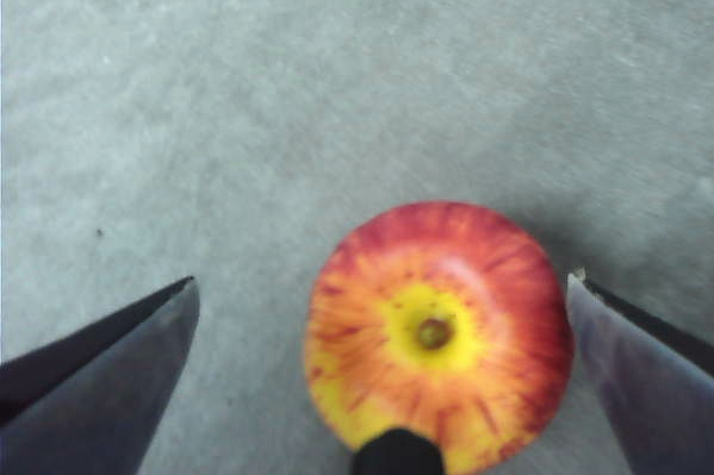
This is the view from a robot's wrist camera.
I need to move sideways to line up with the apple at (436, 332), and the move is 1.1cm to the right.
